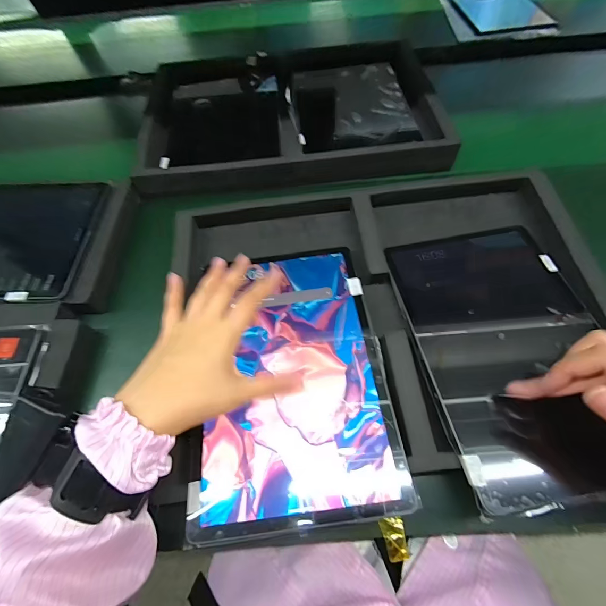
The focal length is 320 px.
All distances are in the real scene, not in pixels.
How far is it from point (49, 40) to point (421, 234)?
1.064 metres

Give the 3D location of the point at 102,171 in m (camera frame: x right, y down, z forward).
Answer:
(-0.453, -0.296, 0.727)

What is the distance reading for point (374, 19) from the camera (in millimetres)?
1099

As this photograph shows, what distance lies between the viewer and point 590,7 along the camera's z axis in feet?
3.546

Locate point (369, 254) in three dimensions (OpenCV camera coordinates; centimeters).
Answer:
(7.0, -5.1, 34.0)

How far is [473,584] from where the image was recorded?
339mm

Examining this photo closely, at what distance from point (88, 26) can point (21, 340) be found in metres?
0.939

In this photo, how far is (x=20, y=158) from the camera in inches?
23.07

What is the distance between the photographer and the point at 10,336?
12.60 inches

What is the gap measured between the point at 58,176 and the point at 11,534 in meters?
0.699

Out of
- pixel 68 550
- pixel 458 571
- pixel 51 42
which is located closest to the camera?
pixel 68 550

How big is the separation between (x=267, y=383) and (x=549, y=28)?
0.821m

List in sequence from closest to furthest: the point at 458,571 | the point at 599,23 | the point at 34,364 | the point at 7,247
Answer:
the point at 34,364
the point at 458,571
the point at 7,247
the point at 599,23

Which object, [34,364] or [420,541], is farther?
[420,541]

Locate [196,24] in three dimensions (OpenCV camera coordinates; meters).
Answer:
(-0.292, -0.763, 0.880)

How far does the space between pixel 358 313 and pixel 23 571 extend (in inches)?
11.00

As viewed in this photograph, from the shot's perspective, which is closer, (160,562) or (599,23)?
(160,562)

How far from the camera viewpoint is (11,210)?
539 millimetres

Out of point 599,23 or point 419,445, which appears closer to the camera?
point 419,445

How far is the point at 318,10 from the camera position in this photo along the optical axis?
1.120 metres

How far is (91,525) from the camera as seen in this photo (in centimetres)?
19.0

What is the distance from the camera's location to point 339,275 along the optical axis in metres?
0.343

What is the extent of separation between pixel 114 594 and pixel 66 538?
4.8cm
